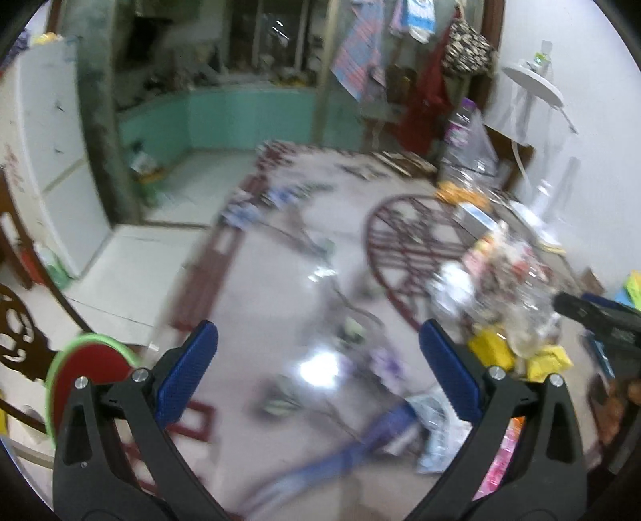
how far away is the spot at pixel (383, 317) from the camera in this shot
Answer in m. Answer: 0.272 metres
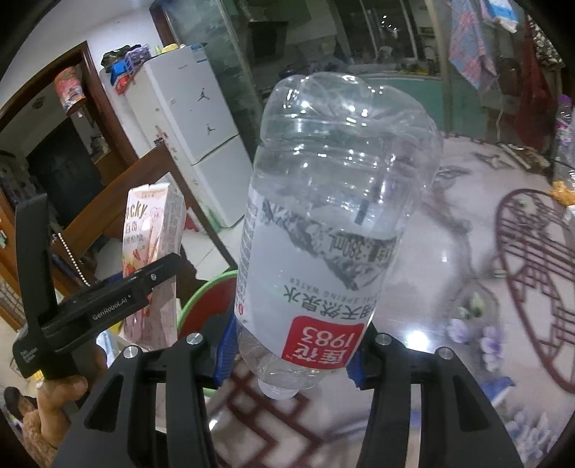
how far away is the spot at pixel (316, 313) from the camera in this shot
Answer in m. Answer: 0.068 metres
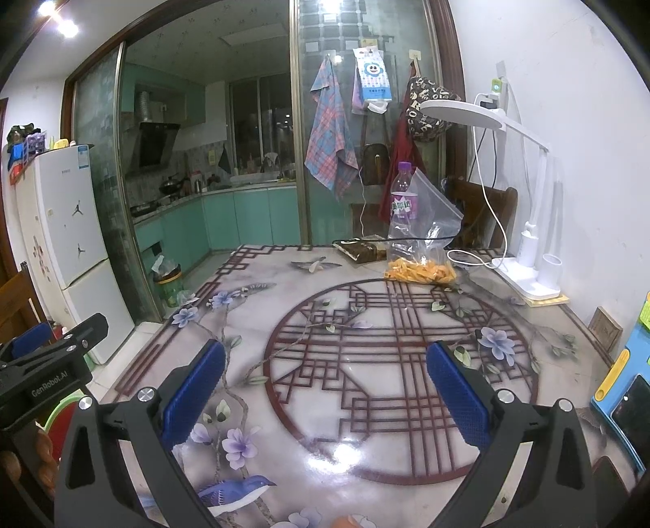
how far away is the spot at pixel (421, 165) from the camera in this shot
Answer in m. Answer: 0.926 metres
